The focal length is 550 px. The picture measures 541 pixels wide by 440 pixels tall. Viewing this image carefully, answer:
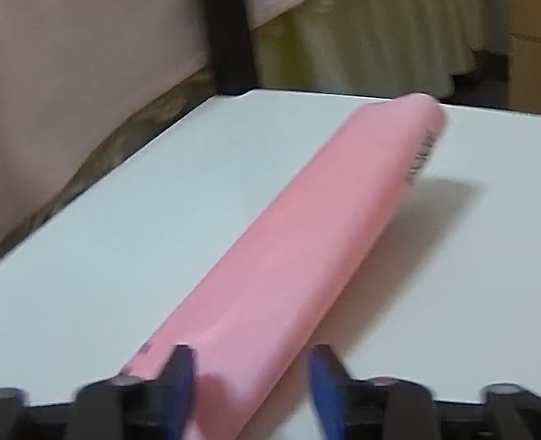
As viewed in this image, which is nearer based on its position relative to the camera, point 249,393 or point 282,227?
point 249,393

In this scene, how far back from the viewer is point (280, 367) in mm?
160

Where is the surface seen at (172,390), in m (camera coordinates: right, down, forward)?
(-0.019, 0.034, 0.105)

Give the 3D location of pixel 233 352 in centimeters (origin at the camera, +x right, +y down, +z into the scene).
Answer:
(-1.1, 3.9, 15.9)

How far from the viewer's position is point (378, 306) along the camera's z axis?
209mm

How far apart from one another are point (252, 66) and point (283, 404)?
0.31 meters

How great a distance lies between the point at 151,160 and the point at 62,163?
0.06 m

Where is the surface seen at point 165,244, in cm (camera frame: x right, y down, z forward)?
(-5.1, 1.2, 26.8)

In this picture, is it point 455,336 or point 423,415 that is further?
point 455,336

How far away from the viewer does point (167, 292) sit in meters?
0.24

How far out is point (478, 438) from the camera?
0.276 feet

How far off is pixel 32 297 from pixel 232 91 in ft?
0.76

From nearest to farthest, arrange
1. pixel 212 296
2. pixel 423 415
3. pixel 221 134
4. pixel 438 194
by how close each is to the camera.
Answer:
pixel 423 415 < pixel 212 296 < pixel 438 194 < pixel 221 134

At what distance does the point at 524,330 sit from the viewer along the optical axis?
0.19 m

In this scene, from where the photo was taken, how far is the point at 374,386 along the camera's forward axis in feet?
0.33

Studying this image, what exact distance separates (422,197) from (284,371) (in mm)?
129

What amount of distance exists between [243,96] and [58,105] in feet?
0.46

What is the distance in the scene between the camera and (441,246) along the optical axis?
0.23 meters

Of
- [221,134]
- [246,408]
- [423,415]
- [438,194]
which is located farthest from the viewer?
[221,134]

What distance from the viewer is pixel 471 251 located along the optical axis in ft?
0.75

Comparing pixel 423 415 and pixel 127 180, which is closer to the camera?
pixel 423 415

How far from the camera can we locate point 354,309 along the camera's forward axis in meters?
0.21

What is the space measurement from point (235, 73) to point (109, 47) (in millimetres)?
103
